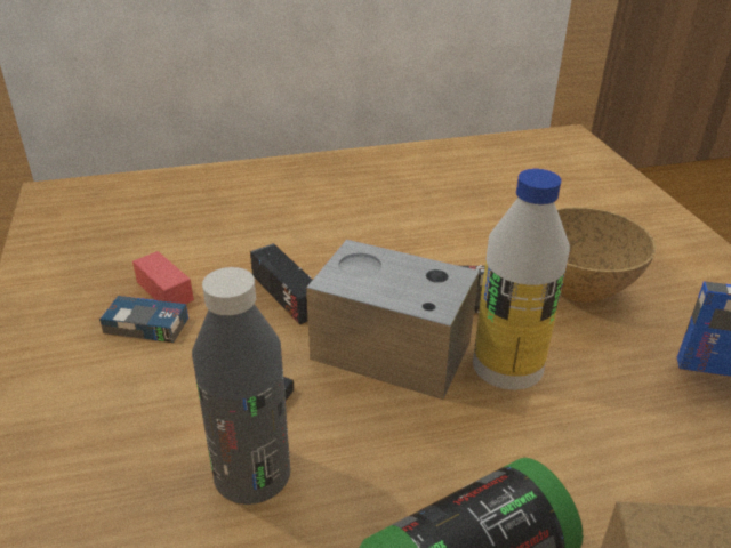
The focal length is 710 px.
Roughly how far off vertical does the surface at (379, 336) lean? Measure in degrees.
Around 0°.
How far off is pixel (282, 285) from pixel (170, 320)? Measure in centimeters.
Around 10.4 cm.
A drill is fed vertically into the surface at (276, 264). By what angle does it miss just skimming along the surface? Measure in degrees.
Around 90°.
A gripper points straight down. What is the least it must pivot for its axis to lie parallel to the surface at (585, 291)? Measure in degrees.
Around 32°.
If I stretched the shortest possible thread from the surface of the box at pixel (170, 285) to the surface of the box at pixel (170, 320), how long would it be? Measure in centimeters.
Around 0.5 cm.
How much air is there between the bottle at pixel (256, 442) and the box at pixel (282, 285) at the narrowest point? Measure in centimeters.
Around 14.0 cm.
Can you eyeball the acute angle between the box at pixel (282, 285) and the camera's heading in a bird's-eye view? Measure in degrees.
Around 35°.
